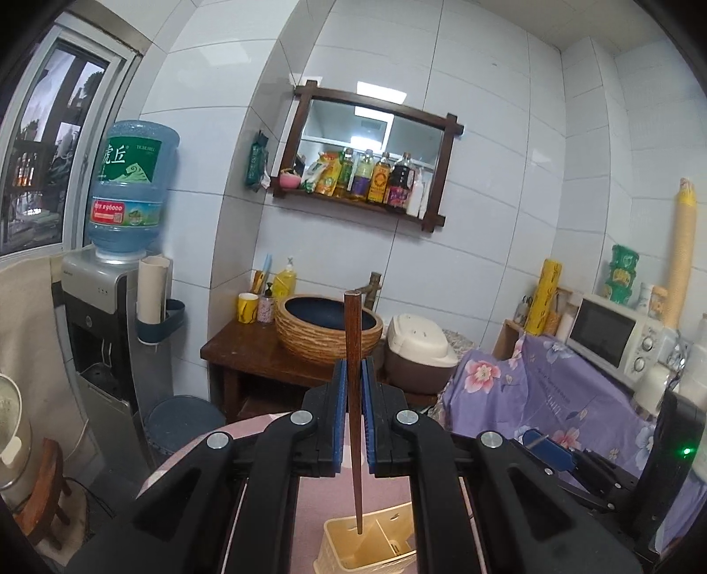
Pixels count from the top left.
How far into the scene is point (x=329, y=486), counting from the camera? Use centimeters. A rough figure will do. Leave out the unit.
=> 41
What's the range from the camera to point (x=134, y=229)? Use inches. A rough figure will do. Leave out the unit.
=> 22
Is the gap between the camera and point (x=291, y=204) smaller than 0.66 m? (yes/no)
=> no
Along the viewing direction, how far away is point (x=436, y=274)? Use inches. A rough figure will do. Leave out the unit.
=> 47
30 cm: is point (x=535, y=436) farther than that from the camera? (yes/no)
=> no
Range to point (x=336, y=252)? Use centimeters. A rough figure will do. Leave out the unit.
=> 116
